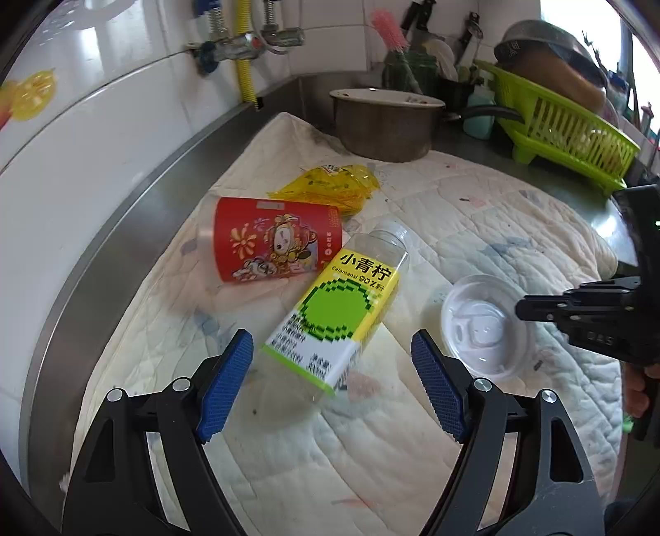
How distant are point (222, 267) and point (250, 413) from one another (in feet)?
0.383

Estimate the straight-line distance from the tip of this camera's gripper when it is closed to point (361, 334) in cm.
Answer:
3.2

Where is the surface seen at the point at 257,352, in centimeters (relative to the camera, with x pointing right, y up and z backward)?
(-6.2, -7.1, -19.5)

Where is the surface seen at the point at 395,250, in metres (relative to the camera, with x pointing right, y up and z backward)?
(0.051, 0.013, -0.202)

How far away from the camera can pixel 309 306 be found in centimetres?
16.8

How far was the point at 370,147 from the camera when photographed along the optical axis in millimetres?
348

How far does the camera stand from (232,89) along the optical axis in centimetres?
27.2

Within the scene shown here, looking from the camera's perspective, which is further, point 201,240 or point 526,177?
point 526,177

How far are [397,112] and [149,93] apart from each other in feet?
0.980

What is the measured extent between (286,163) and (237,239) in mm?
219

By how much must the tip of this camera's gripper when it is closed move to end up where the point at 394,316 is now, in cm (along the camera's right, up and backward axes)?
(5.2, -0.7, -7.6)

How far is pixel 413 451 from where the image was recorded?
0.138m

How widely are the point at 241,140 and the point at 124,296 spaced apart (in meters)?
0.240

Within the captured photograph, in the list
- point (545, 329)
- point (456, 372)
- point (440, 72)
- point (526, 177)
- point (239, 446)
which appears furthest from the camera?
point (440, 72)

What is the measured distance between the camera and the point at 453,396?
67 millimetres

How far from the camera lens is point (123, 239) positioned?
153 millimetres

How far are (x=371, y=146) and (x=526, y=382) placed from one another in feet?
1.163

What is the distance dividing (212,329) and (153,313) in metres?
0.058

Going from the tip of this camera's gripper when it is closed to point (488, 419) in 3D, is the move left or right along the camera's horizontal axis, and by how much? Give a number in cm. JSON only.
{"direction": "right", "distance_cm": 4.5}

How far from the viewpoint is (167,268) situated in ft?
0.659

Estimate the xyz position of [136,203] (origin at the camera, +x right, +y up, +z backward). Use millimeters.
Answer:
(-164, 53, -161)

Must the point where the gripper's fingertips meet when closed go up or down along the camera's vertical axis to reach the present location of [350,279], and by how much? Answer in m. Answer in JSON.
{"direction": "up", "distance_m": 0.026}

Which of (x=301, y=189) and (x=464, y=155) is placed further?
(x=464, y=155)

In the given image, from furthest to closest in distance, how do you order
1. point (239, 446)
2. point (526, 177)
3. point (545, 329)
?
1. point (526, 177)
2. point (545, 329)
3. point (239, 446)

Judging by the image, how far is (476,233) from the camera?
25.6 centimetres

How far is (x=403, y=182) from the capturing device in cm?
32.2

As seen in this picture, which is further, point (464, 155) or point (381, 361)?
point (464, 155)
